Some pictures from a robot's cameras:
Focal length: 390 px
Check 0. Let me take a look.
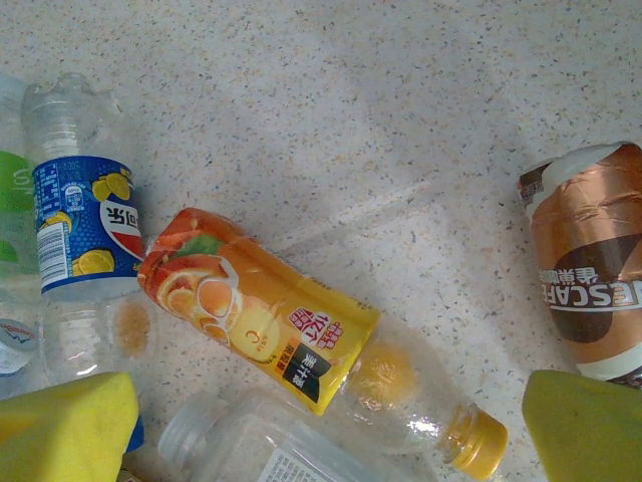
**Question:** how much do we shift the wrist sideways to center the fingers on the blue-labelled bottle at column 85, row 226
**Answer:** 13.8 cm to the left

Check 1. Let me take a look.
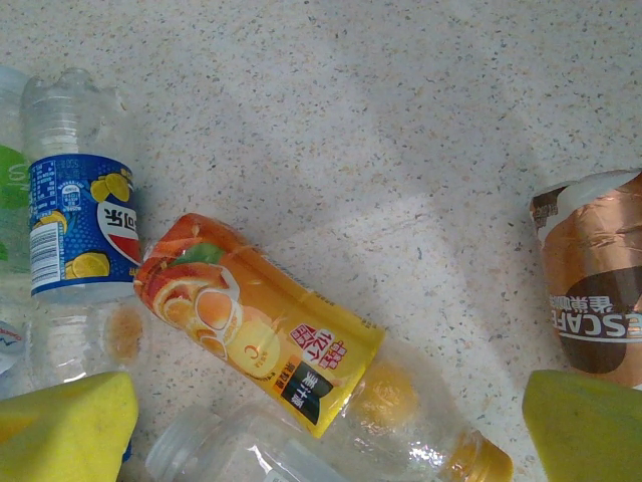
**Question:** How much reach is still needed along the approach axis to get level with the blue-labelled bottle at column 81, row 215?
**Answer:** 13.3 cm

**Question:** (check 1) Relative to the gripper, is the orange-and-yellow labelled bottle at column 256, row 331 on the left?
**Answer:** yes

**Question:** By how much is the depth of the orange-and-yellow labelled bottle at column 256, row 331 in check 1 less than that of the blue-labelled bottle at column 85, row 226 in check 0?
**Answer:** 3.8 cm

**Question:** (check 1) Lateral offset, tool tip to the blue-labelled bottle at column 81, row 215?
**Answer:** 13.7 cm to the left

